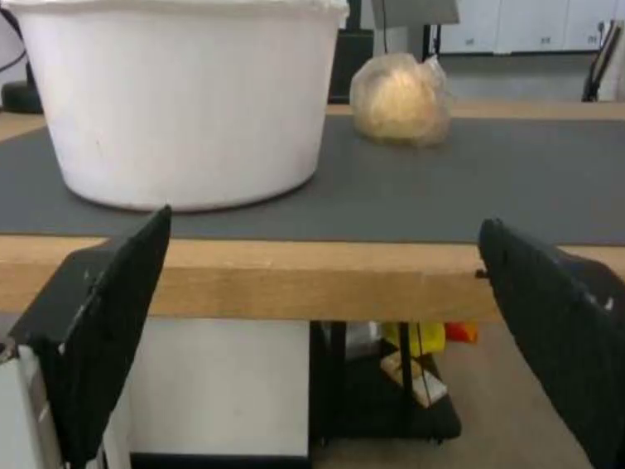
Report the point-to-point distance between pixel (335, 455) and pixel (618, 63). [meters] Answer in JSON.
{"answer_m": 1.960}

Range to pixel (618, 63) (meters)? Answer in JSON.
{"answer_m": 1.991}

State how much farther from the camera pixel (335, 455) is than pixel (132, 82). [meters] Answer in JSON.
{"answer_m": 0.970}

